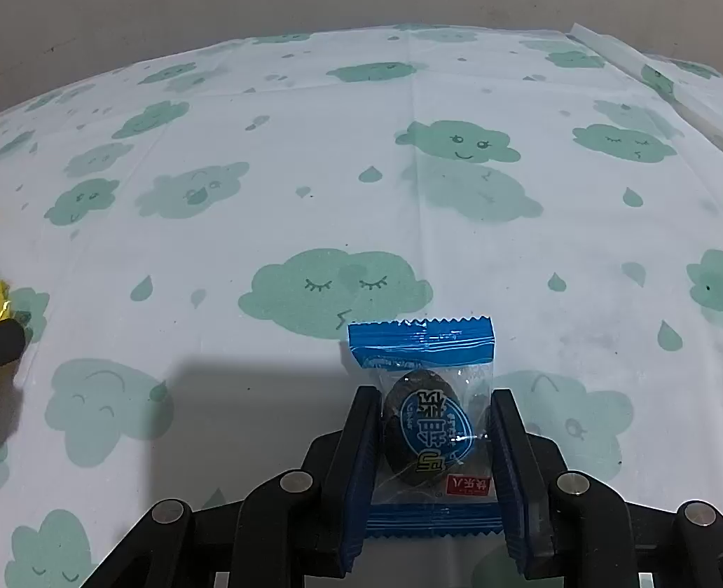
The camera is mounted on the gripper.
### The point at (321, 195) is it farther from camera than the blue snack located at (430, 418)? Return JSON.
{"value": true}

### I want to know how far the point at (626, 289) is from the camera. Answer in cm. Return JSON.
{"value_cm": 14.9}

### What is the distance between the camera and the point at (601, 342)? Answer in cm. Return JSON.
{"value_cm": 13.6}

